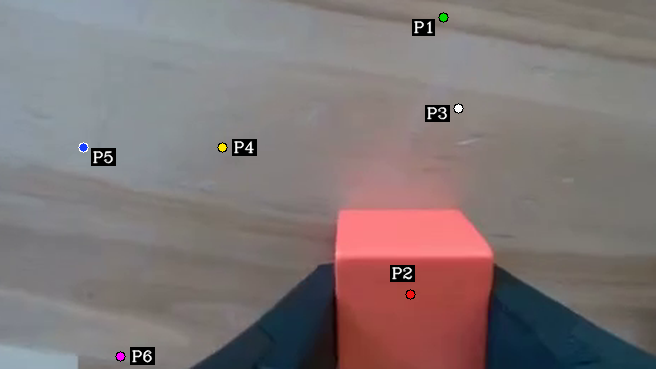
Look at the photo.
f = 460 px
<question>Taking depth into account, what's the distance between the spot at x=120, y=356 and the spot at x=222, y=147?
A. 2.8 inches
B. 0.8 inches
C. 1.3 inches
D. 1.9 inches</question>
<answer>A.</answer>
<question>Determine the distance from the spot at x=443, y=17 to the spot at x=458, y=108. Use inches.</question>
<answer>0.9 inches</answer>
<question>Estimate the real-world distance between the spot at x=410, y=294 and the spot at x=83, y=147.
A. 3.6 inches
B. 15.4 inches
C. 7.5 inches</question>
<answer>A.</answer>
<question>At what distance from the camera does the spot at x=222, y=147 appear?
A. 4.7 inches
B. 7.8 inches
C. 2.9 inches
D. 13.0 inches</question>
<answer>A.</answer>
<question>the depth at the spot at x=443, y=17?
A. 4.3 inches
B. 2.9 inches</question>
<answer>A.</answer>
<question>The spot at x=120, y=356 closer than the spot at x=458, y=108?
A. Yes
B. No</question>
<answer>B.</answer>
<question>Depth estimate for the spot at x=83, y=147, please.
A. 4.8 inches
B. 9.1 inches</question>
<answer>A.</answer>
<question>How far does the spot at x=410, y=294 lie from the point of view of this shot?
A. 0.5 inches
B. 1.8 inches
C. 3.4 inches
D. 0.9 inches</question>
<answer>C.</answer>
